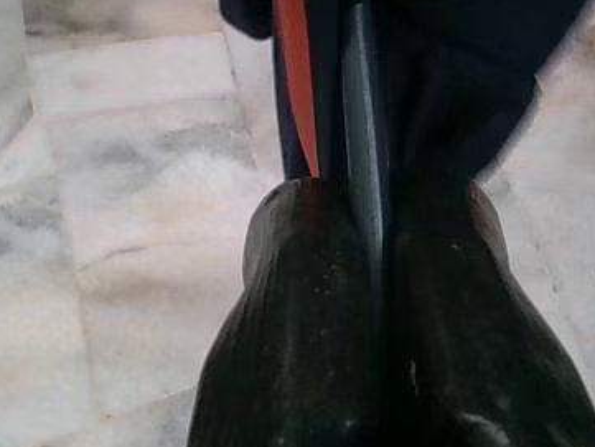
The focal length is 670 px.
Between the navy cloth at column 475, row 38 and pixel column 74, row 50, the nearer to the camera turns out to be the navy cloth at column 475, row 38.
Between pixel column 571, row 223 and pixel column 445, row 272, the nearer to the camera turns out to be pixel column 445, row 272.
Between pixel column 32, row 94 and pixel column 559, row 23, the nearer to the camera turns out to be pixel column 559, row 23.
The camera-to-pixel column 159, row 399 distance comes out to 85 cm.
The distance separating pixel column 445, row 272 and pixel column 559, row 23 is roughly 7 cm.
